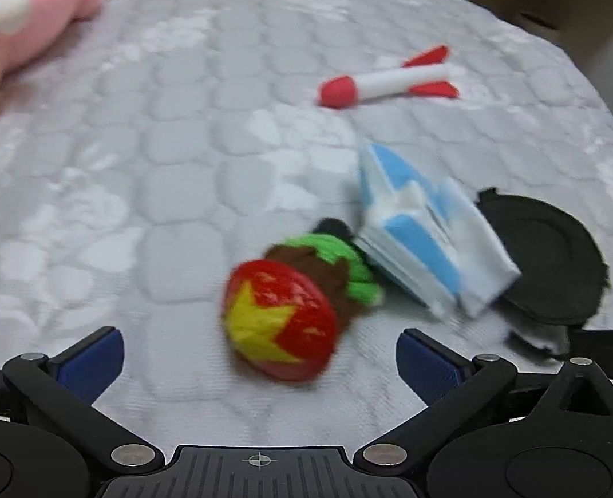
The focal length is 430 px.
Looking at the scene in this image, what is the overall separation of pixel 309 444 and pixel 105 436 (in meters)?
0.193

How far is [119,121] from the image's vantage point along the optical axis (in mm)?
409

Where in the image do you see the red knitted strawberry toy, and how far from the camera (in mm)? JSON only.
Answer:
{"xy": [281, 325], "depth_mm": 224}

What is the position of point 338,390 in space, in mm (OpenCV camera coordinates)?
(21, 88, 260)

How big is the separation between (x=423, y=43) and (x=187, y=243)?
48.7 centimetres

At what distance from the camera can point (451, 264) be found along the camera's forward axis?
28.4cm

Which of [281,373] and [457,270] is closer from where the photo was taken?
[281,373]

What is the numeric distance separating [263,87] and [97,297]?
30.4 centimetres

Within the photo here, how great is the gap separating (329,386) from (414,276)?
0.087m

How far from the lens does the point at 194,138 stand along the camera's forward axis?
39.8cm

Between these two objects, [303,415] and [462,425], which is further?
[303,415]

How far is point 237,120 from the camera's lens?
16.55 inches

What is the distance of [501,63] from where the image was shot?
55.6 centimetres

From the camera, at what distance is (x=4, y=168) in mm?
351

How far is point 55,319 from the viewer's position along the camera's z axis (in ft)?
0.867

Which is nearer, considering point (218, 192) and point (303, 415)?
point (303, 415)

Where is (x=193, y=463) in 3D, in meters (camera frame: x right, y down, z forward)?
(-0.017, 0.034, 0.061)

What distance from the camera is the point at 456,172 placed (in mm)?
399
